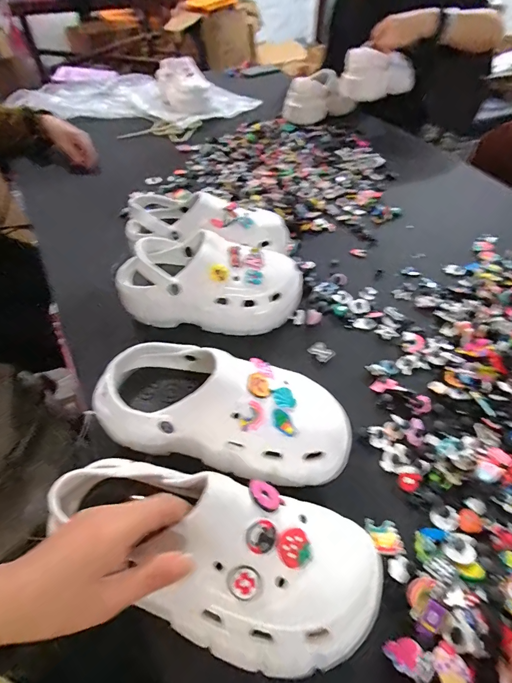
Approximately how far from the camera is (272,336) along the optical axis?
52.8cm

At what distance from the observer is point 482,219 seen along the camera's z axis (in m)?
0.717

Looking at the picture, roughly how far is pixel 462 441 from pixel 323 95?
0.914 meters

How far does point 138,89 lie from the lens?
1.152m

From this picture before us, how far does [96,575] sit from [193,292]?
1.078 feet

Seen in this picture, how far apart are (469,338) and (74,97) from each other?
1.176 m

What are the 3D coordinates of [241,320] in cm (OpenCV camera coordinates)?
(-2.1, -2.9, 50.5)

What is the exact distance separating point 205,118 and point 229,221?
65.5 centimetres

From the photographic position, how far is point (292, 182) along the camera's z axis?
31.29 inches

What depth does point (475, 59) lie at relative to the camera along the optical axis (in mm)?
1624

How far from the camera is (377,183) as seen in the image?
0.808 m

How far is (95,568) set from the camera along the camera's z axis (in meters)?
0.228

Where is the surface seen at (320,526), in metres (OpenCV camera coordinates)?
(0.050, 0.142, 0.283)

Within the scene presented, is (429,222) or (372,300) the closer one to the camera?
(372,300)

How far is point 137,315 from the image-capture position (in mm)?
527

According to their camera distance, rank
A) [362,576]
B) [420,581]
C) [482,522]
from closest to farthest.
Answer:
[362,576] → [420,581] → [482,522]

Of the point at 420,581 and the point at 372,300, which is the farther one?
the point at 372,300

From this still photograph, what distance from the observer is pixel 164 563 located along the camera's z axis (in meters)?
0.244

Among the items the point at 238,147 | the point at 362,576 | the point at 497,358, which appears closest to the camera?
the point at 362,576

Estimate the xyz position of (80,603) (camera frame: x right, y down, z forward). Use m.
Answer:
(-0.105, 0.157, 0.221)

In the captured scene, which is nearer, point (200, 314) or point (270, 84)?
point (200, 314)

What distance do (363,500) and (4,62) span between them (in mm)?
2843

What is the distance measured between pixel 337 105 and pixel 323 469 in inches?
42.25
